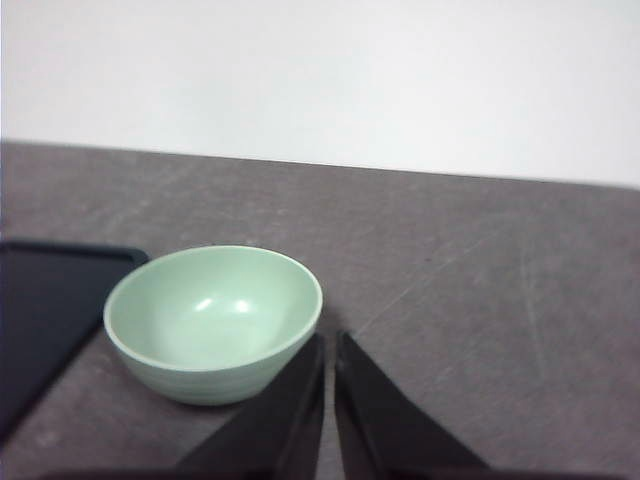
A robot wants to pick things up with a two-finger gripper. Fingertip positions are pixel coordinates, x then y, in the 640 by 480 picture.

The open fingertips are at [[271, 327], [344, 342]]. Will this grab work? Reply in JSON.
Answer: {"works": true}

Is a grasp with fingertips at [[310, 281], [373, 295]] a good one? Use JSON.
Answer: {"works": false, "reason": "misses"}

